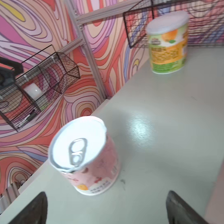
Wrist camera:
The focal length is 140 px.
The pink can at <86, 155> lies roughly 6 cm from the fingertips.
